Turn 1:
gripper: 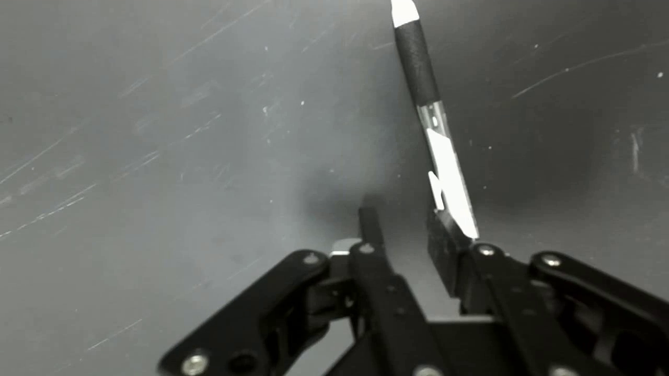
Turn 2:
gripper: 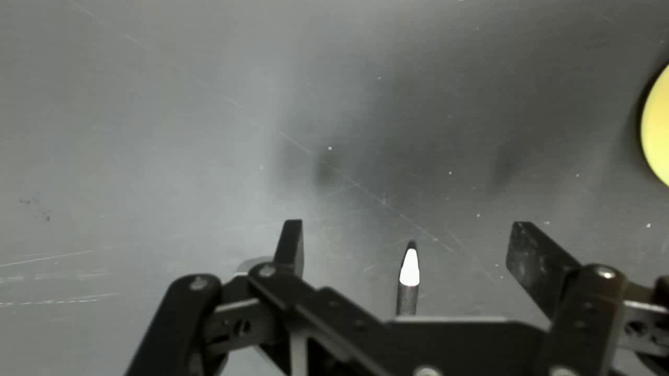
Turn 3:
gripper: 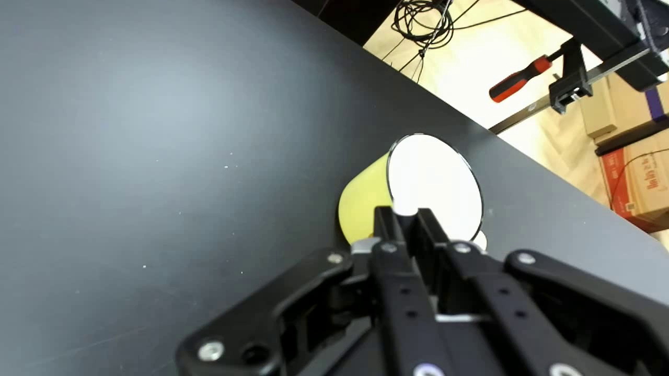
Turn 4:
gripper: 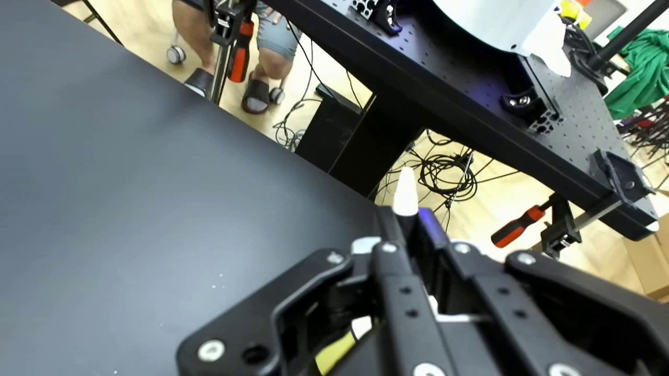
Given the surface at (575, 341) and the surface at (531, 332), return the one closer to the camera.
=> the surface at (531, 332)
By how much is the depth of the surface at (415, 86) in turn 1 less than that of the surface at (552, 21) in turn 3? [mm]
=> 269 mm
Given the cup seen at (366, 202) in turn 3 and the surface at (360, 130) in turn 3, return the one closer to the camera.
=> the cup seen at (366, 202) in turn 3
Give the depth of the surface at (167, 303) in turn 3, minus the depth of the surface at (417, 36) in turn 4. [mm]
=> -236 mm
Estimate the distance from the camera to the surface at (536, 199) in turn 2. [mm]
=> 207 mm
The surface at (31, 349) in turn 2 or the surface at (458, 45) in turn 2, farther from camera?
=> the surface at (31, 349) in turn 2
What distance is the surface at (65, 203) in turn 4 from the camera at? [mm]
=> 335 mm
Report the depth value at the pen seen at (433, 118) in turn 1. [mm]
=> 174 mm
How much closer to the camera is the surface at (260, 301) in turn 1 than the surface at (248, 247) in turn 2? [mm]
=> 120 mm
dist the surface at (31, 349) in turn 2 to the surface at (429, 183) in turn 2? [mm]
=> 267 mm
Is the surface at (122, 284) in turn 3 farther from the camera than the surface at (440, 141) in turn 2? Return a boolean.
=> true
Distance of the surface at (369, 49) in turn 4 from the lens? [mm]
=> 447 mm
